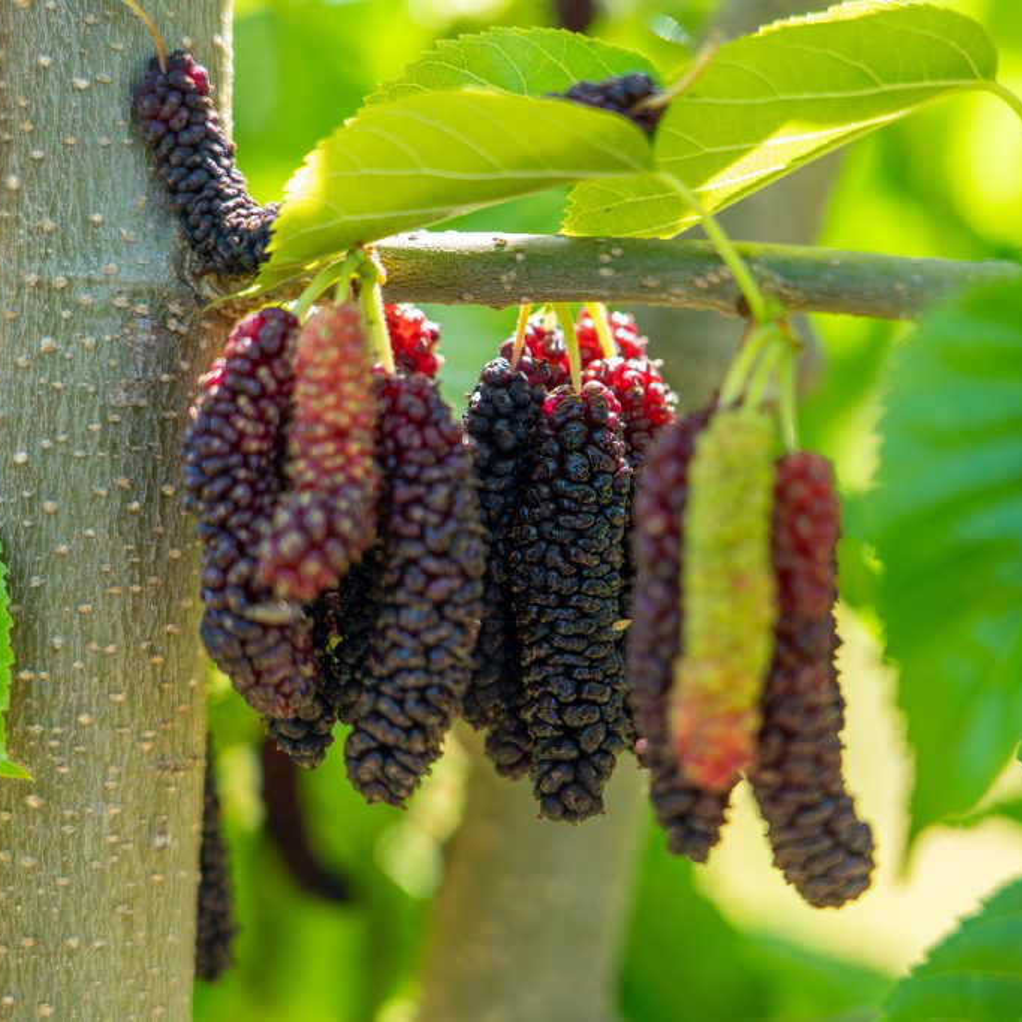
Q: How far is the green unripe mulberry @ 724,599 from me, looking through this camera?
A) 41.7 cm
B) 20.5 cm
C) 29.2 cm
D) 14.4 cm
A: B
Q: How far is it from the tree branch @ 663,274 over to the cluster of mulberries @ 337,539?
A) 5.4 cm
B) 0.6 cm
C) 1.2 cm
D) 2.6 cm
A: A
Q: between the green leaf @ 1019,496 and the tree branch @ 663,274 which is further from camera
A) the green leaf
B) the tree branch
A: B
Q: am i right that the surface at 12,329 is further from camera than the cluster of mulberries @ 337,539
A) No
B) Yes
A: B
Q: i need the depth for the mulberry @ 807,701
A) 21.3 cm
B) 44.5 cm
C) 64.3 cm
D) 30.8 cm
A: A
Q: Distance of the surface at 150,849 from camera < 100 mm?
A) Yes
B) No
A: B
